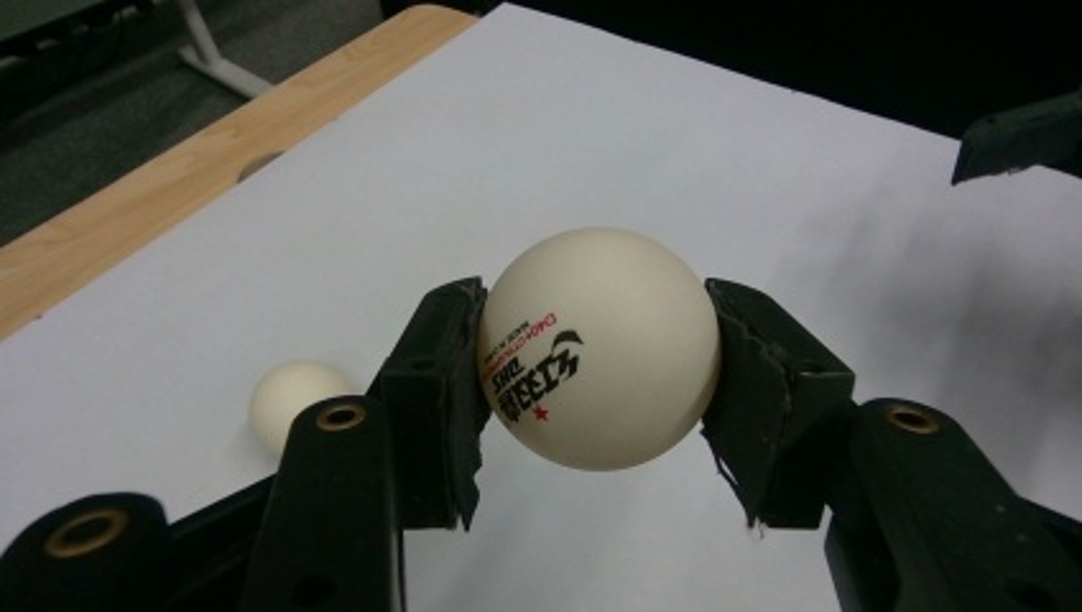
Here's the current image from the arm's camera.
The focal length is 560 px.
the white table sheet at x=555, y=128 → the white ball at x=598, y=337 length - 32.5 cm
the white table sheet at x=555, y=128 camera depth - 36.8 cm
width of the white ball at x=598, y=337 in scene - 3.3 cm
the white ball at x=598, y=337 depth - 6.7 cm
